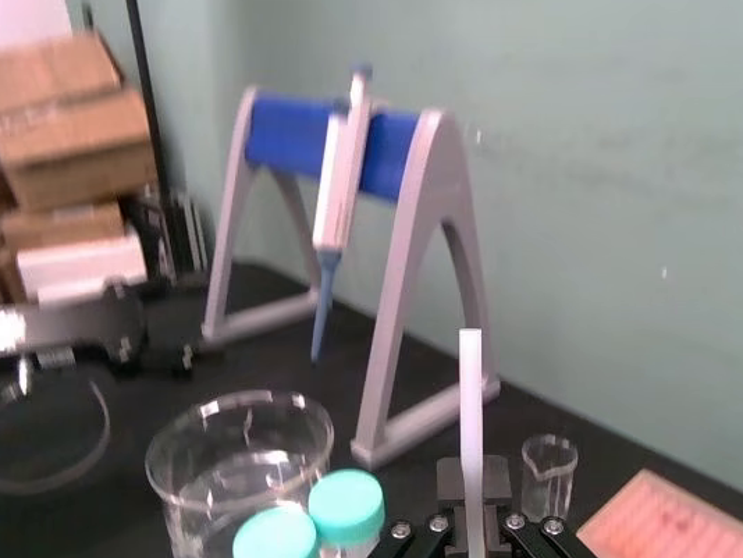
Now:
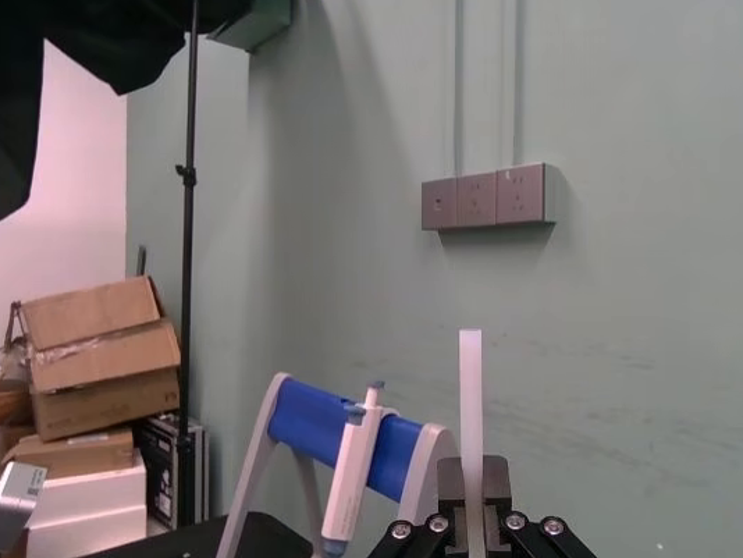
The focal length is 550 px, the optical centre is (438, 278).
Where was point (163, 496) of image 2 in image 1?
[162, 262]
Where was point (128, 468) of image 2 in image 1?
[121, 237]
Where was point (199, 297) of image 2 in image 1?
[160, 55]
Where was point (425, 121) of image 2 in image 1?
out of view
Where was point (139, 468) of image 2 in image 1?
[132, 237]
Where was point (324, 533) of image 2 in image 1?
[316, 242]
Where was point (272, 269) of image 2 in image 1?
[235, 10]
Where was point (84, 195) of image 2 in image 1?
out of view
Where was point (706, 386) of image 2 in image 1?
[739, 94]
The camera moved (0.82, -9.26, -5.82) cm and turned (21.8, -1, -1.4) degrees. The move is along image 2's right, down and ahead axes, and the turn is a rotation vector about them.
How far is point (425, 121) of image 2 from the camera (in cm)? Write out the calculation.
Same point in image 1: out of view, so can't triangulate
Depth ≈ 103.0 cm
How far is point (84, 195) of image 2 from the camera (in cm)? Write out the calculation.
Same point in image 1: out of view, so can't triangulate
Depth ≈ 229.8 cm
